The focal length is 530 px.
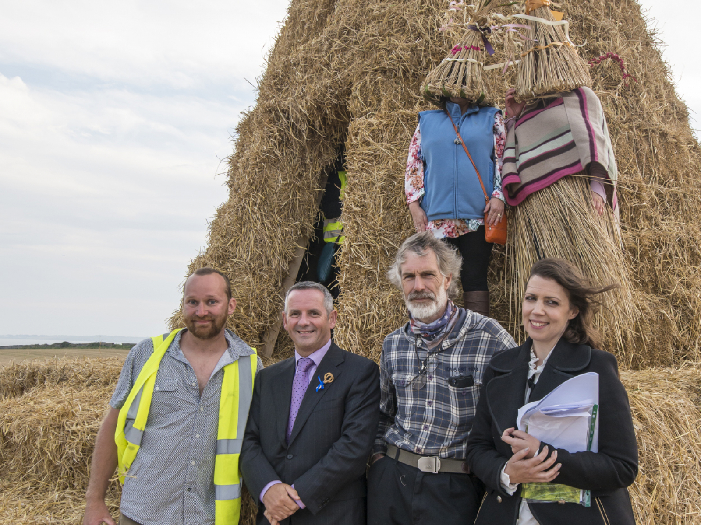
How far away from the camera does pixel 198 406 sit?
245cm

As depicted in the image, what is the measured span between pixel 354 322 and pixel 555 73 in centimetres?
191

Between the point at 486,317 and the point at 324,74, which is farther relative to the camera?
the point at 324,74

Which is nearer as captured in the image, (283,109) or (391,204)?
(391,204)

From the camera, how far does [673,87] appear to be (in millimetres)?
5102

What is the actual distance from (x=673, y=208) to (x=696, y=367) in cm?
129

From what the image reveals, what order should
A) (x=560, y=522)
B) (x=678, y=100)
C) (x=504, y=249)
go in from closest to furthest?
(x=560, y=522) < (x=504, y=249) < (x=678, y=100)

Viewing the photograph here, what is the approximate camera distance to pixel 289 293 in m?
2.47

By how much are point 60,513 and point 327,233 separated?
2865 millimetres

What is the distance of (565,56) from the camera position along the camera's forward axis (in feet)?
9.41

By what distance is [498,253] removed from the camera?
3358 mm

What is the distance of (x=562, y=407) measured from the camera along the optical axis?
166cm

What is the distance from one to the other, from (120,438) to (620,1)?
533cm

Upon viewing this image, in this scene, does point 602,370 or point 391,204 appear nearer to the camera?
point 602,370

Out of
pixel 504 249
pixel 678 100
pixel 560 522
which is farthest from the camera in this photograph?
pixel 678 100

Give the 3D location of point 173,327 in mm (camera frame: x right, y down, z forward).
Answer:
(-1606, 592, 4844)

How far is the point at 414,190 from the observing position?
10.0ft

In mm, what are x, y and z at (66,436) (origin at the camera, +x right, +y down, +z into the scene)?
(-1861, 1142, 3513)

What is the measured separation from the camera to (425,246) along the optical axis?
2.29 m

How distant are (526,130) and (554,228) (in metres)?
0.57

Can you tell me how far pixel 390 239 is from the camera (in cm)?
361

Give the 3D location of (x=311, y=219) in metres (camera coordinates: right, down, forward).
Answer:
(-0.36, -0.40, 4.89)

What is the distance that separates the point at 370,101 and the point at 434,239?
84.1 inches
